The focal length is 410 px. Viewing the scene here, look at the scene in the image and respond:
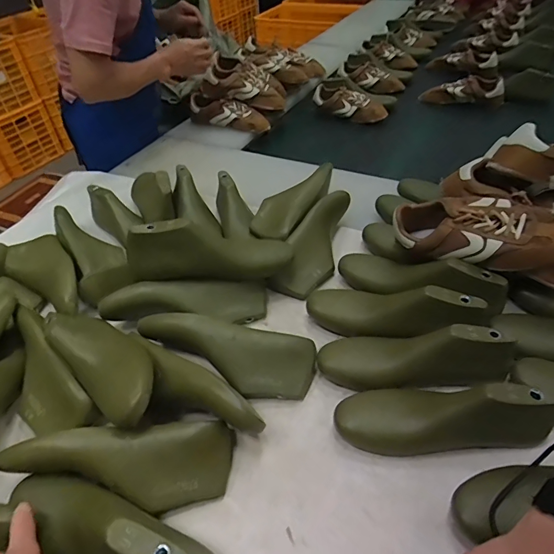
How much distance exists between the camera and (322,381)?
1.958 ft

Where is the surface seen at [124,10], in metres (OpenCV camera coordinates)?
(-0.338, -0.593, 0.919)

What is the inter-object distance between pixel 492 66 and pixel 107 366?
1688mm

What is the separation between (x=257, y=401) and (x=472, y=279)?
1.195 ft

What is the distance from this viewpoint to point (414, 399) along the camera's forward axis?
20.61 inches

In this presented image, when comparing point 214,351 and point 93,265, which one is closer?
point 214,351

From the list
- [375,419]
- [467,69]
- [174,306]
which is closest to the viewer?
[375,419]

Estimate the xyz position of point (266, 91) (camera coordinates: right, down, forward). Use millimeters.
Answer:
(-31, -566, 1261)

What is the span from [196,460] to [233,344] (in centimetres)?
15.3

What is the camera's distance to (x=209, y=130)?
4.160 feet

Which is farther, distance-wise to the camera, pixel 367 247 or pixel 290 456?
pixel 367 247

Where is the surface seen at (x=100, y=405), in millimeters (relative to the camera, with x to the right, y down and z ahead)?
(-218, 159, 512)

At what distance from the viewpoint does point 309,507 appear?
488 millimetres

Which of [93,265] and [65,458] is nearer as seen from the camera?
[65,458]

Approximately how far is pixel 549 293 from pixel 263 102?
956mm

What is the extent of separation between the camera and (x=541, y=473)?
0.47m

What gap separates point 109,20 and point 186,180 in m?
0.36

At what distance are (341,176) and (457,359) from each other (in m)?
0.60

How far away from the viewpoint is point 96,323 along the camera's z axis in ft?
2.04

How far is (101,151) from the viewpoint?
3.990 feet

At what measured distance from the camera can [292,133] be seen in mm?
1454

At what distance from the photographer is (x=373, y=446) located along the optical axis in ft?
1.68

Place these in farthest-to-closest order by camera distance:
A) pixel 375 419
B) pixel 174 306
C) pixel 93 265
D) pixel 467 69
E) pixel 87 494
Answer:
1. pixel 467 69
2. pixel 93 265
3. pixel 174 306
4. pixel 375 419
5. pixel 87 494
